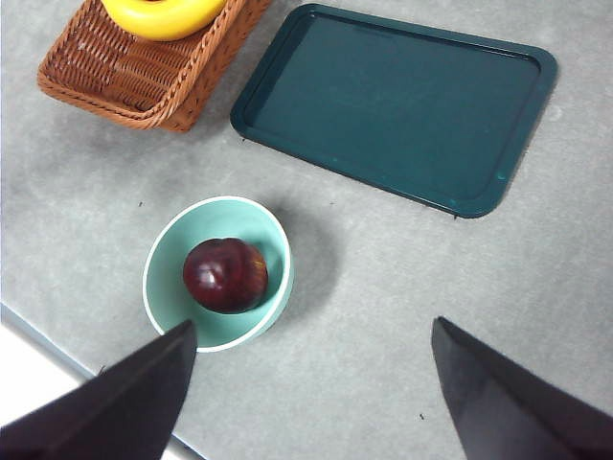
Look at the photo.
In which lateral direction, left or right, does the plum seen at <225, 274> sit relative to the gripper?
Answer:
Left
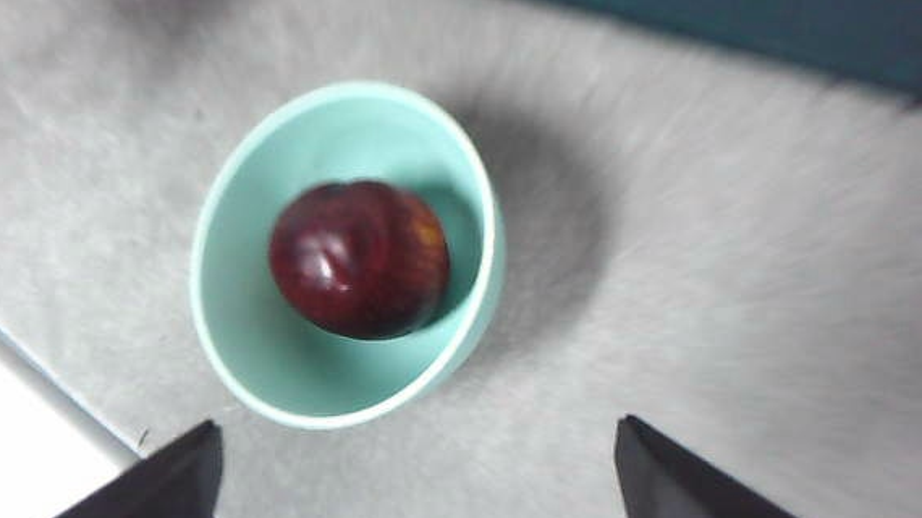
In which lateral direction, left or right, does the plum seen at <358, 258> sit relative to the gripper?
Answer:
Left
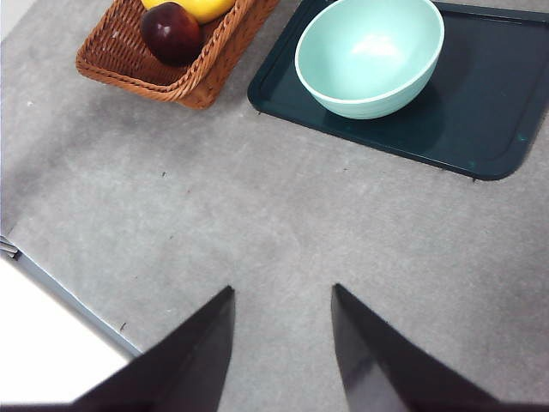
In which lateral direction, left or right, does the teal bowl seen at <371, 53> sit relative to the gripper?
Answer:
Right
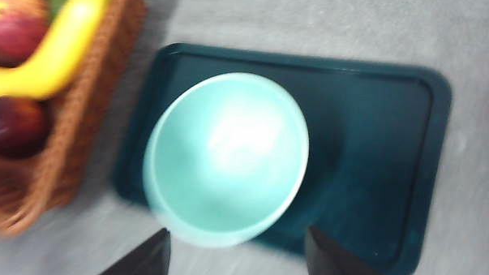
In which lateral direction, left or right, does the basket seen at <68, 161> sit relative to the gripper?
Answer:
Left
